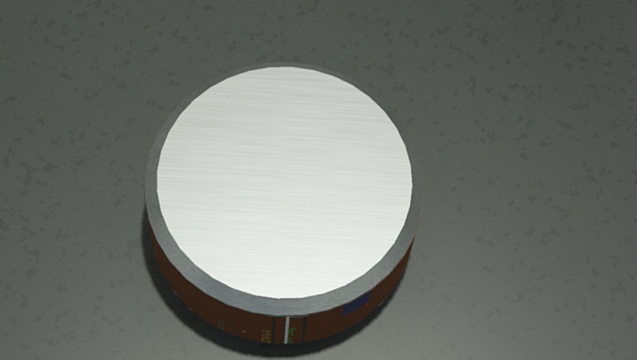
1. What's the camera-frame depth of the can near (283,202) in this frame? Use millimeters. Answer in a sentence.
Relative to the camera, the can near (283,202) sits at a depth of 413 mm.
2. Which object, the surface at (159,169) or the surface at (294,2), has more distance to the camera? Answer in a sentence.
From the camera's viewpoint, the farther of the surface at (159,169) and the surface at (294,2) is the surface at (294,2).
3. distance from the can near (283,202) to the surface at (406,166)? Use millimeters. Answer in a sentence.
Between the can near (283,202) and the surface at (406,166), the distance is 39 mm.
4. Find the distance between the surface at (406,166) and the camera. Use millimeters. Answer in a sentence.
The surface at (406,166) is at a depth of 419 mm.
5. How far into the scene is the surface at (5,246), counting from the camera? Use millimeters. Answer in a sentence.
The surface at (5,246) is at a depth of 440 mm.
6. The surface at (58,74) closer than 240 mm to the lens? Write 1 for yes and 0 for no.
0
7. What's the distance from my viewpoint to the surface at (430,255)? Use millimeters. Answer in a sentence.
Measured from the camera, the surface at (430,255) is 445 mm away.
